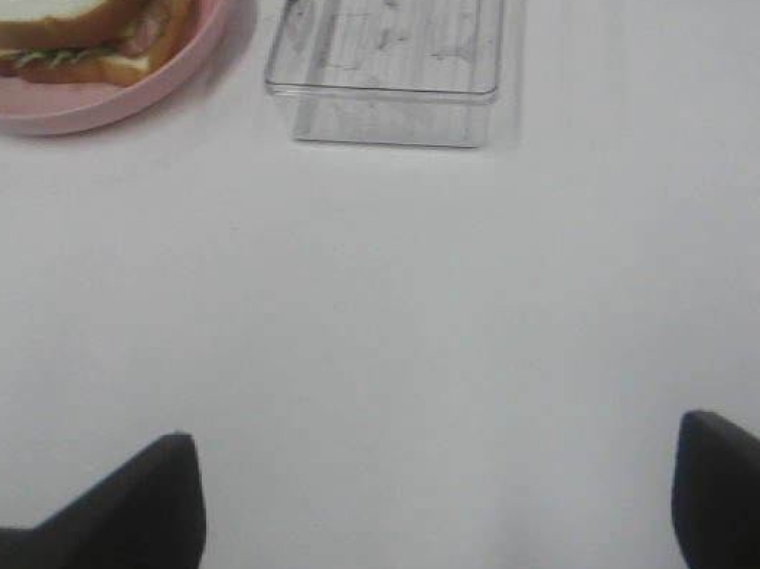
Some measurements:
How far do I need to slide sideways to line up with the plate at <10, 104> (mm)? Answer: left 252mm
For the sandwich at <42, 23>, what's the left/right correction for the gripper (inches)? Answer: left 8.5in
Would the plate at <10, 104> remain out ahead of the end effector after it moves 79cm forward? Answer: no
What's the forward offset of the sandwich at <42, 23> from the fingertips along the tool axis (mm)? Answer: about 355mm
